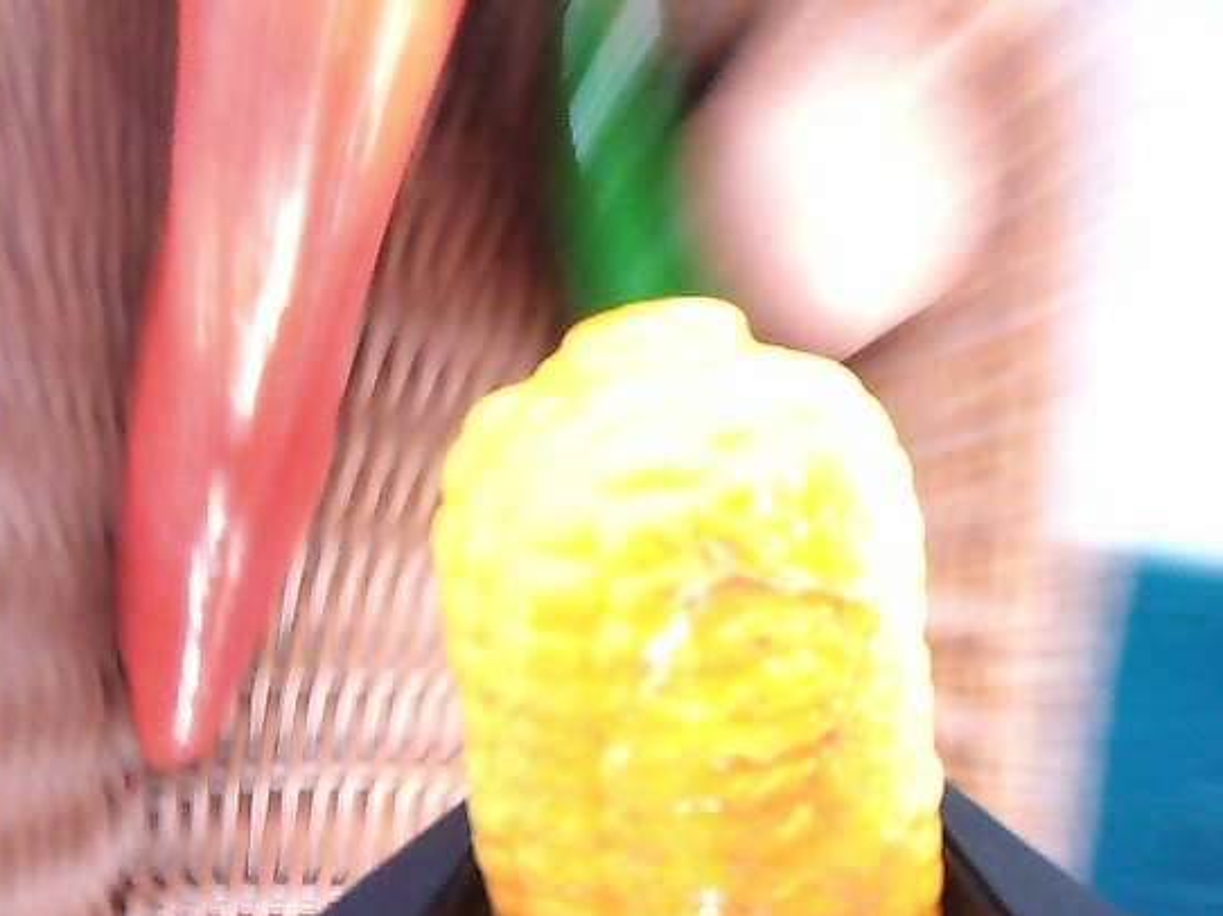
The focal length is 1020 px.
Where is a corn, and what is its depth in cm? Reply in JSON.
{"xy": [696, 725], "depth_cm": 7.8}
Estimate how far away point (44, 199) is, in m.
0.182
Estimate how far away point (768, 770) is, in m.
0.080
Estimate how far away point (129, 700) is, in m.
0.191
